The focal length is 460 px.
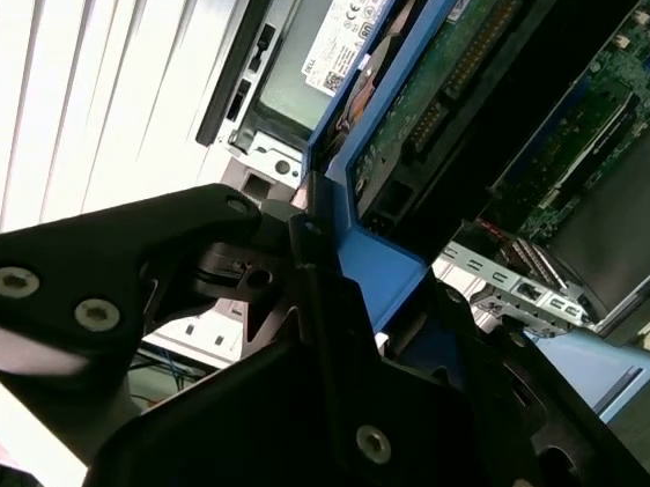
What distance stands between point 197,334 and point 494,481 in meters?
0.561

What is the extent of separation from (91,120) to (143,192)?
86 millimetres

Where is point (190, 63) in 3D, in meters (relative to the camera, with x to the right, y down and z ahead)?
(-0.125, -0.167, 0.425)

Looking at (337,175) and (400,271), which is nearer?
(400,271)

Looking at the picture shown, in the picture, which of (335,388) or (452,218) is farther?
(452,218)

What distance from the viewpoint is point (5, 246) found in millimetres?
71

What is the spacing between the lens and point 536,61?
4.08 inches

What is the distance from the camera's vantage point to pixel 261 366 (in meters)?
0.076

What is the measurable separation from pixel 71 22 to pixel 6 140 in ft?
0.480

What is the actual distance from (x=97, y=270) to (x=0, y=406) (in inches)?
0.93

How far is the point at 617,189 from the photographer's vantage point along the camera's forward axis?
43.1 cm

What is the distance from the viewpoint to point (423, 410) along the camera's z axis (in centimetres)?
8.1

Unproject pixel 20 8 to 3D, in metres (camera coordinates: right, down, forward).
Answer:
(-0.270, -0.208, 0.405)

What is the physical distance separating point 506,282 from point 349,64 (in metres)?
0.189

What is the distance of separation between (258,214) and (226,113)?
0.626ft

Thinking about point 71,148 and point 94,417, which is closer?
point 94,417

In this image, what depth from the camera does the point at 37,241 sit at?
0.074 meters

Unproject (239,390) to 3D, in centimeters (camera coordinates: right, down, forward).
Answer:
(-1.3, 2.3, 7.0)

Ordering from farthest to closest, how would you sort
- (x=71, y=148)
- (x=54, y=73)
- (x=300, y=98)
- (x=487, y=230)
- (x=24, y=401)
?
(x=71, y=148), (x=54, y=73), (x=487, y=230), (x=300, y=98), (x=24, y=401)

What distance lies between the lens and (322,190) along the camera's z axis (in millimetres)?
146

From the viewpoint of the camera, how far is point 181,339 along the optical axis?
59.3 centimetres

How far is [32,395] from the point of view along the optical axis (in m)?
0.064

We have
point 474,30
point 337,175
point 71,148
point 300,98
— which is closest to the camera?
point 474,30
